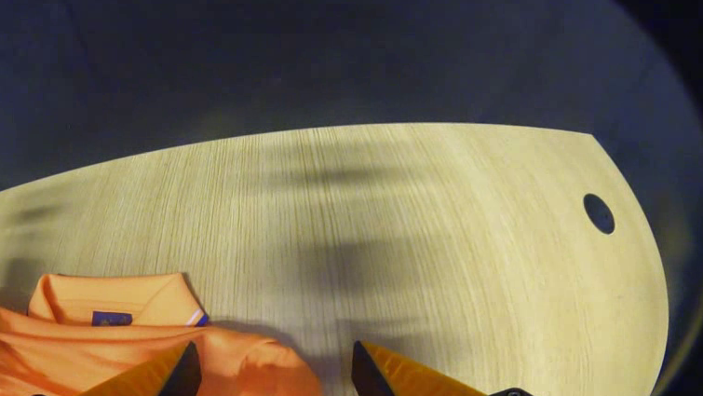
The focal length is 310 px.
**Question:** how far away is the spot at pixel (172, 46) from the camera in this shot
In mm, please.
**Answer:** Roughly 171 mm from the viewpoint.

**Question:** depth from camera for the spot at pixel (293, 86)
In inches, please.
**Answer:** Maybe 9.4 in.

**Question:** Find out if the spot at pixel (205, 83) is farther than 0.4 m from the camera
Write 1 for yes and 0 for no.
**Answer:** 0

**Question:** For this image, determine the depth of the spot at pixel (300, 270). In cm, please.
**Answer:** Somewhere near 19.6 cm.

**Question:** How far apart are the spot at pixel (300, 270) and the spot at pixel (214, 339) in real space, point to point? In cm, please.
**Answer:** Estimated: 7.8 cm.

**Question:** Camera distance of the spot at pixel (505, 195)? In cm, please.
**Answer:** Roughly 25.5 cm from the viewpoint.

